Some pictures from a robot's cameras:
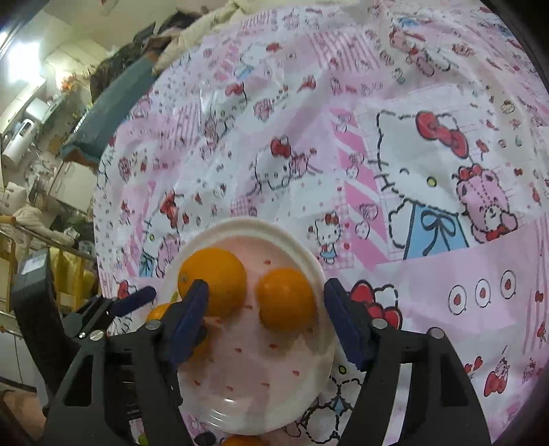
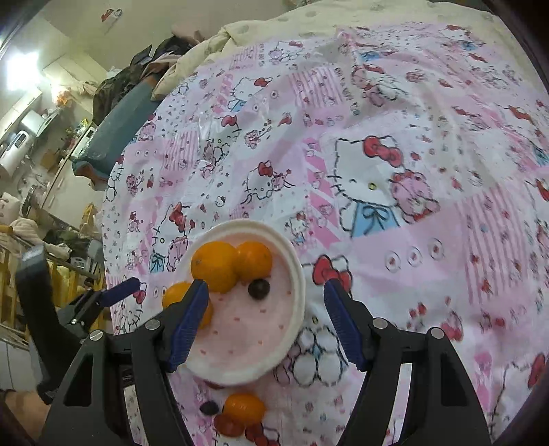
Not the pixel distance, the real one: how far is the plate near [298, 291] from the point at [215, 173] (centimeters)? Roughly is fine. 23 cm
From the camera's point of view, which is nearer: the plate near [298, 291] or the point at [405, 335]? the point at [405, 335]
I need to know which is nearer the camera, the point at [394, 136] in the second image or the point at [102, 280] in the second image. the point at [394, 136] in the second image
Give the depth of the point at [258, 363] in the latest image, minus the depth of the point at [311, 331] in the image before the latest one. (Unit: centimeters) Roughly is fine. 4 cm
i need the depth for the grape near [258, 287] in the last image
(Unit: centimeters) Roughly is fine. 23 cm
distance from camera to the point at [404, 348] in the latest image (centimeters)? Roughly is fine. 6 cm
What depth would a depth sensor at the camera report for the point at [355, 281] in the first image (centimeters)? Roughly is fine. 13 cm
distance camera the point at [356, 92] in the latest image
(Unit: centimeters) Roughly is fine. 25 cm
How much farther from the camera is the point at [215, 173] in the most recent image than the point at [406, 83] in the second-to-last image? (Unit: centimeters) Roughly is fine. 19 cm
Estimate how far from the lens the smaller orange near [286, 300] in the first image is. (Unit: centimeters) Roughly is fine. 14 cm
